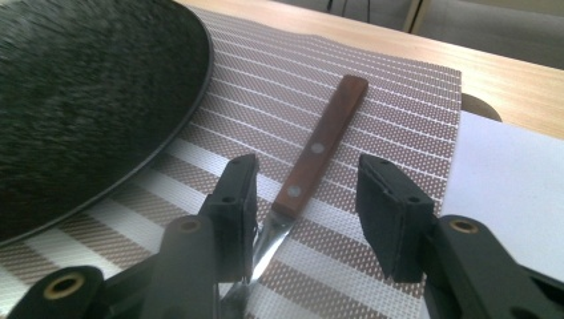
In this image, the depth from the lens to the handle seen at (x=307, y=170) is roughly 14 centimeters.
